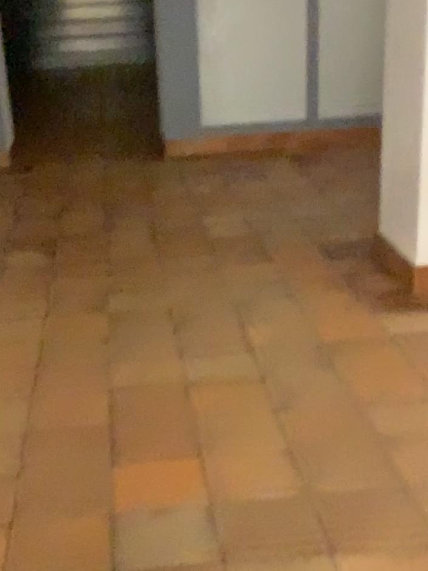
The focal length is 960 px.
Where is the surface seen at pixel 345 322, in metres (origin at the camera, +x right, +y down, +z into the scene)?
(0.50, 0.14, 3.67)

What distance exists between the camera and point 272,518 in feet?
7.88

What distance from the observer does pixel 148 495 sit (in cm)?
252

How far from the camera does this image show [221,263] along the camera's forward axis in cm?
441

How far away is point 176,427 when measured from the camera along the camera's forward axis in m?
2.89

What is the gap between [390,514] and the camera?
7.91 ft

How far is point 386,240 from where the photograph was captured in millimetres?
4158

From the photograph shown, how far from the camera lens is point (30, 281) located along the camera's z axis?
13.9ft

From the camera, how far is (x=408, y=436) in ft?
9.17

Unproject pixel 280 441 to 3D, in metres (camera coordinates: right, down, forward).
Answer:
(0.20, 0.45, 2.79)

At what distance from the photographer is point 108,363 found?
336 cm
